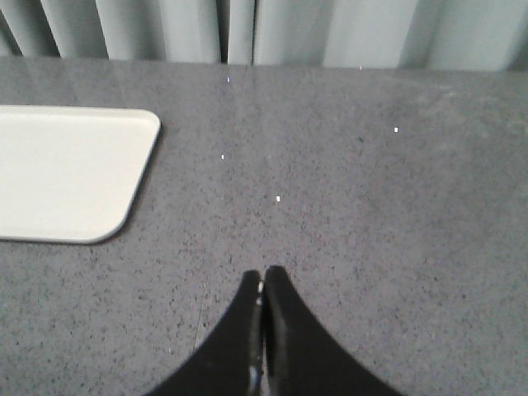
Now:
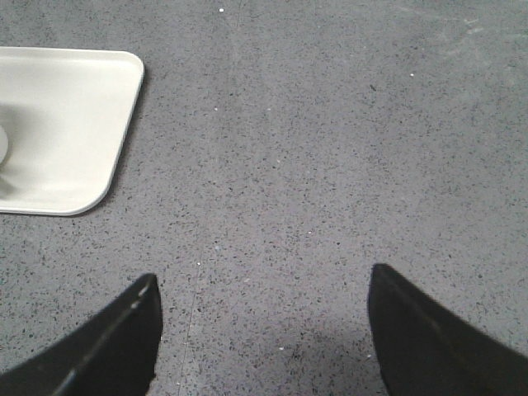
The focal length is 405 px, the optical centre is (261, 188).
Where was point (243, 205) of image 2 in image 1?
[246, 235]
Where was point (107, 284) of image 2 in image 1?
[120, 302]
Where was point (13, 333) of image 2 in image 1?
[31, 345]
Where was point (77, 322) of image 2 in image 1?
[91, 336]
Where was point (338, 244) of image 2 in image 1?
[333, 268]
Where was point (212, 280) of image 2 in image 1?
[217, 300]
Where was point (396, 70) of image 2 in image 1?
[381, 126]
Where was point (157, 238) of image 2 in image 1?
[167, 263]
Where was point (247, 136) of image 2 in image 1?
[249, 178]
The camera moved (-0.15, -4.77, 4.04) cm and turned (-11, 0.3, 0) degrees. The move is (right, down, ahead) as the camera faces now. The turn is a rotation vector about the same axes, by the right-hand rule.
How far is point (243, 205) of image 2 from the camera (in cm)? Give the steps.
In image 1: (246, 235)
Lens distortion: small
Without the rotation = (246, 235) rotated by (11, -0.3, 0) degrees = (244, 157)
Shift in y = 157 − 205 = -48 px
Pixels from centre = 157 − 188 = -31 px
Depth = (focal length × move down − pixels from centre × move ahead) ÷ shift = (405 × (-4.77) − (-31) × 4.04) ÷ (-48) = (-1931.85 − (-125.24)) ÷ (-48) = -1806.61 ÷ (-48) = 37.6 cm
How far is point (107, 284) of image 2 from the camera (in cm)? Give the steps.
In image 1: (120, 302)
Lens distortion: small
Without the rotation = (120, 302) rotated by (11, -0.3, 0) degrees = (122, 222)
Shift in y = 222 − 284 = -62 px
Pixels from centre = 222 − 188 = 34 px
Depth = (focal length × move down − pixels from centre × move ahead) ÷ shift = (405 × (-4.77) − 34 × 4.04) ÷ (-62) = (-1931.85 − 137.36) ÷ (-62) = -2069.21 ÷ (-62) = 33.4 cm
